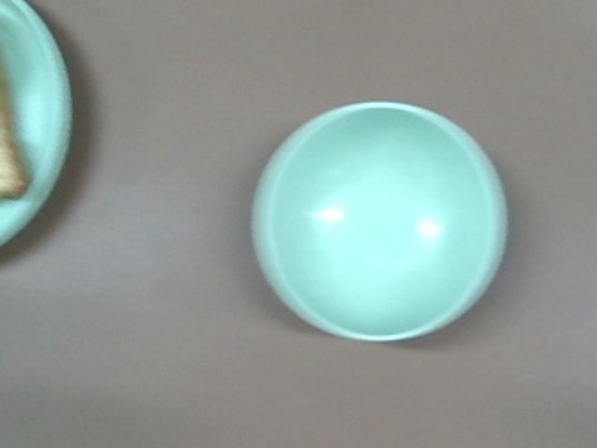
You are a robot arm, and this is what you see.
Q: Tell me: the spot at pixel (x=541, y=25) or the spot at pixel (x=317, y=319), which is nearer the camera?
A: The spot at pixel (x=317, y=319)
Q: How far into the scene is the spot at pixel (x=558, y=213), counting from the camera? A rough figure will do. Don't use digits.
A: Four hundred thirty millimetres
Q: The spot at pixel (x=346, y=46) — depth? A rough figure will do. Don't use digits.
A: Four hundred fifty-nine millimetres
